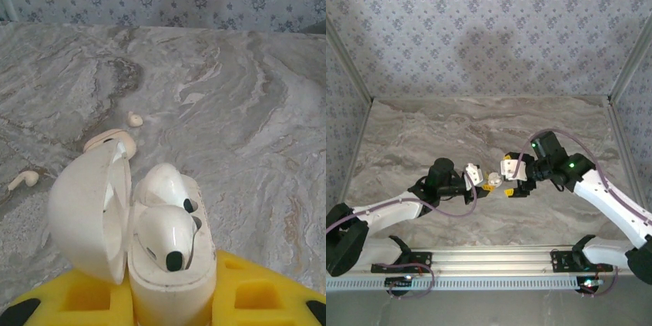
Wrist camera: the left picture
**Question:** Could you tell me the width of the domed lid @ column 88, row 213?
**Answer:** 0.7 inches

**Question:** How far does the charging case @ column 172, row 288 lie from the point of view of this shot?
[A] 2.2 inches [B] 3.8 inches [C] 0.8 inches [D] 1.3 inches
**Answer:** A

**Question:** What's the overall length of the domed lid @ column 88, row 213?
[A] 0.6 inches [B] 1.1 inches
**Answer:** B

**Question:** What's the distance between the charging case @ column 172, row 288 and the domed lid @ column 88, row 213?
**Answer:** 0.8 inches

